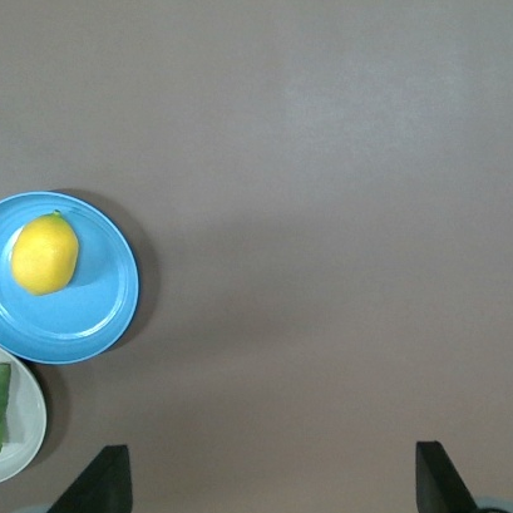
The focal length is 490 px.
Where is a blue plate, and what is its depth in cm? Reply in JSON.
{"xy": [65, 326], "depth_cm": 56.9}
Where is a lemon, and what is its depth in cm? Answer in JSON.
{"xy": [45, 246], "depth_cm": 49.4}
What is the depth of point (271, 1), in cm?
51.1
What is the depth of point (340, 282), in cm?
57.5
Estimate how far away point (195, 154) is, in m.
0.54
